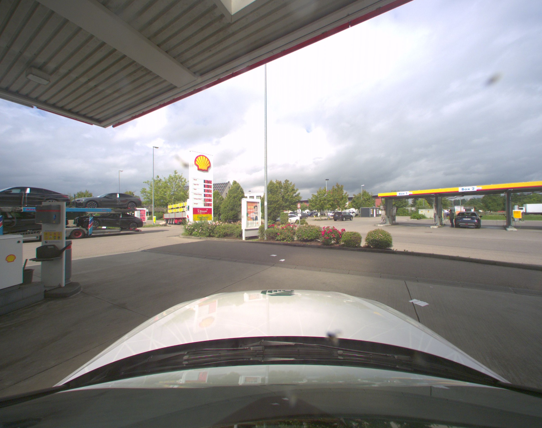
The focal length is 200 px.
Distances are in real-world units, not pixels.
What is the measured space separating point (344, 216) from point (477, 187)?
1897 centimetres

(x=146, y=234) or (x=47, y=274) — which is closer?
(x=47, y=274)

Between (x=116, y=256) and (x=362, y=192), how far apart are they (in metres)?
56.2

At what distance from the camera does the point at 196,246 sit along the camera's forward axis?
1060cm

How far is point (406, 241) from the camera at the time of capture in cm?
1192

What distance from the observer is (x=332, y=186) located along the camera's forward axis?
4214cm

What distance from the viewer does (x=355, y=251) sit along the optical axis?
813 cm

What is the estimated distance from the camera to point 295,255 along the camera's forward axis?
7.69m

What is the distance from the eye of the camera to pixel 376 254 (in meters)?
7.46

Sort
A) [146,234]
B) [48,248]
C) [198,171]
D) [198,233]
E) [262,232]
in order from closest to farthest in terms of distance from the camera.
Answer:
[48,248] → [262,232] → [198,233] → [198,171] → [146,234]

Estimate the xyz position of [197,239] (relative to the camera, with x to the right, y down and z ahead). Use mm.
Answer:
(-5267, 1804, 13838)

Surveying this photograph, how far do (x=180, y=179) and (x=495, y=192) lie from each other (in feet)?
221

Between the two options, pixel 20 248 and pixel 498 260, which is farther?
pixel 498 260

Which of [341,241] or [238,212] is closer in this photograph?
[341,241]

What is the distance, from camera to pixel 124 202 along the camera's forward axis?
17945mm

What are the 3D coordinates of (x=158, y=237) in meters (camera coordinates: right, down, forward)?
(-9.26, 1.94, 16.21)

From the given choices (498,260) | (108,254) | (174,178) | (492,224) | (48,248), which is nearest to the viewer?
(48,248)

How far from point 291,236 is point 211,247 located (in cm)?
412

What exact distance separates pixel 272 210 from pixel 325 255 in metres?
19.3

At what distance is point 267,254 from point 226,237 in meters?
6.55

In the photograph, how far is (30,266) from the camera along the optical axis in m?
3.61

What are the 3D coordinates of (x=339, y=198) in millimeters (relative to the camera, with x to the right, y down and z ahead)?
(13160, -2907, 41207)

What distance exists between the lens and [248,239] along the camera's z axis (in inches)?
533
